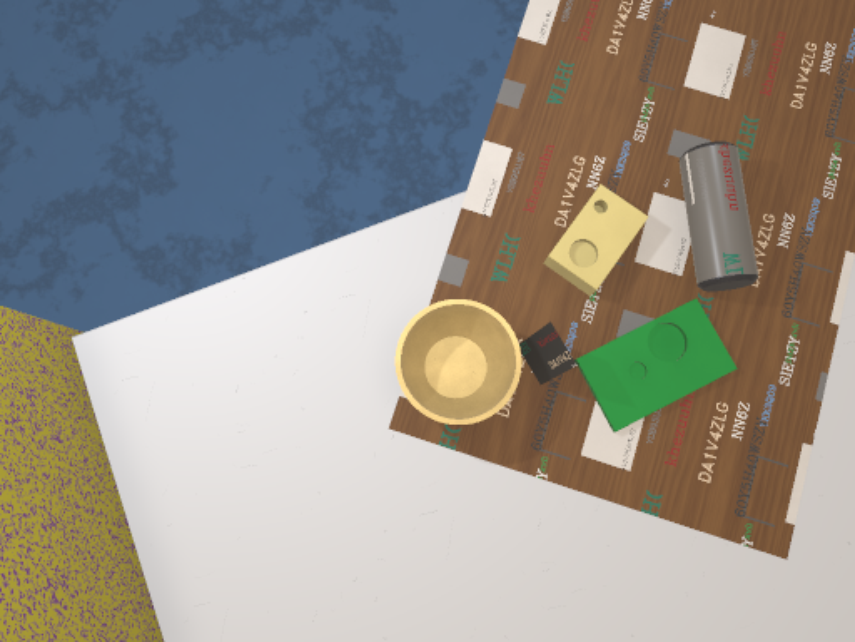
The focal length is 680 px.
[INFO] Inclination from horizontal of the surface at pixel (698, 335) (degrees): 0 degrees
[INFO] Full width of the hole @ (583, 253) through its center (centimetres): 3 cm
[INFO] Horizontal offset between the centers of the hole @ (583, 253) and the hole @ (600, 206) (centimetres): 5 cm
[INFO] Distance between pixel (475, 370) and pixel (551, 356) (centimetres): 8 cm
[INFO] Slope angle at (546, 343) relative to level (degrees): 73 degrees
